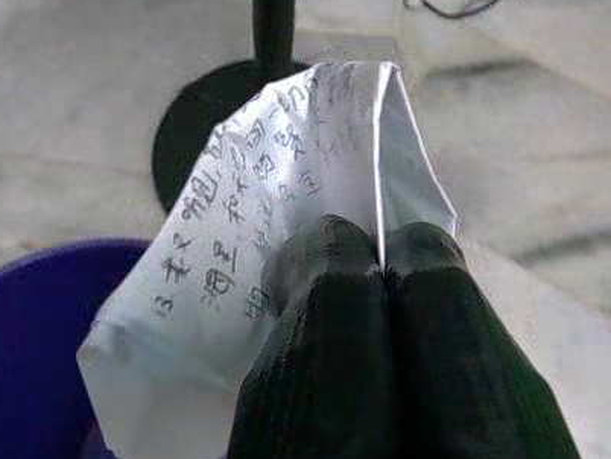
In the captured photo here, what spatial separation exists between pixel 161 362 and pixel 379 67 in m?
0.06

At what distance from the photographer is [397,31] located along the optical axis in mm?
859

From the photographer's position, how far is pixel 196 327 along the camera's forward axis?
10.8cm

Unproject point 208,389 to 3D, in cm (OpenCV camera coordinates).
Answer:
(-1.7, 2.8, 10.8)

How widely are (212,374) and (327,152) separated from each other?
0.147 feet

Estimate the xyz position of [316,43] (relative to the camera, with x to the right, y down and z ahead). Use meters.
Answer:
(0.015, -0.254, 0.844)

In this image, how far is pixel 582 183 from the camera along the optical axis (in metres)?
0.80

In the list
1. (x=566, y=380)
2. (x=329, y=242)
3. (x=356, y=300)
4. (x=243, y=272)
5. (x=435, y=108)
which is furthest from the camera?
(x=435, y=108)

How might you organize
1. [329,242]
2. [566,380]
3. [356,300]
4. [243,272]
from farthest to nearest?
[566,380]
[243,272]
[329,242]
[356,300]

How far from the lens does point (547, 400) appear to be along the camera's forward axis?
0.203 ft

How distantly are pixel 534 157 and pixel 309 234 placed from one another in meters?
0.78

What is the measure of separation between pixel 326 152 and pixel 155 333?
44 millimetres

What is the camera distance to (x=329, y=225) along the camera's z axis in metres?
0.10

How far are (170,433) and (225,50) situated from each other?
0.78m

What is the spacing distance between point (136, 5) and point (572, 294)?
2.249 feet

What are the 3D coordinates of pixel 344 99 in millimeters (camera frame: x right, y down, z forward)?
(7, -23, 111)

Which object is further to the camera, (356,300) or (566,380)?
(566,380)

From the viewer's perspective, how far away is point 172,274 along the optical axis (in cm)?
10.7

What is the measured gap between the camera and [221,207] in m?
0.12

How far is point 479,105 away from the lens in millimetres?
827

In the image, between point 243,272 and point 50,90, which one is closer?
point 243,272

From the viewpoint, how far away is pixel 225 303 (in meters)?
0.11

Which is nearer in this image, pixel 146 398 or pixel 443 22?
pixel 146 398
